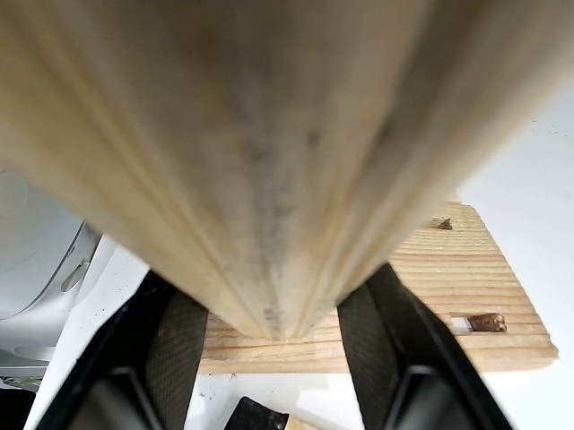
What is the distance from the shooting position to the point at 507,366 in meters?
0.150

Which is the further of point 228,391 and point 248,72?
point 228,391

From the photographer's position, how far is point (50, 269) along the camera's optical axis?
7.14 inches

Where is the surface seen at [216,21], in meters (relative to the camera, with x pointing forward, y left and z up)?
(0.035, 0.008, 0.027)

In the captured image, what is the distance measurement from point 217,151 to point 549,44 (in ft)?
0.182

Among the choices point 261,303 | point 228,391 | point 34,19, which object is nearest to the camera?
point 34,19

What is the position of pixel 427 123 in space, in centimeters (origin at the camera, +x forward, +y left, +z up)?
(4.4, -2.3, 1.7)

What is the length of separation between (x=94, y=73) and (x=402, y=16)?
4.3 centimetres

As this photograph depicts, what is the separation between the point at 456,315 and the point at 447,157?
0.464 ft

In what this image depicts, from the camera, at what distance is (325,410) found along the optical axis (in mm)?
160

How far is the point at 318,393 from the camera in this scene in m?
0.164

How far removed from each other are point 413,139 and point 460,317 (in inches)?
6.00

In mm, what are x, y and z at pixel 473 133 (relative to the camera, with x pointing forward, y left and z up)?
(49, -34, 17)

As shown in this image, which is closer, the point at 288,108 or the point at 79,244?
the point at 288,108

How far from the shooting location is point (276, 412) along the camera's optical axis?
14.8 centimetres

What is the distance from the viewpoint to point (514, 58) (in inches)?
1.61

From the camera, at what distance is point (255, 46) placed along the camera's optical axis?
37mm

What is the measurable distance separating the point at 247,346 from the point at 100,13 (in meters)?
0.125

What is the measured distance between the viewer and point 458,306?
0.158 m

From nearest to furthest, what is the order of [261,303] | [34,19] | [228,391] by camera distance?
[34,19] < [261,303] < [228,391]

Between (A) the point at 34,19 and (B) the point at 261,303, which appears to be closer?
(A) the point at 34,19

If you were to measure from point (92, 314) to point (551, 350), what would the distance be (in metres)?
0.285

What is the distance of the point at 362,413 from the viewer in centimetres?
7.3
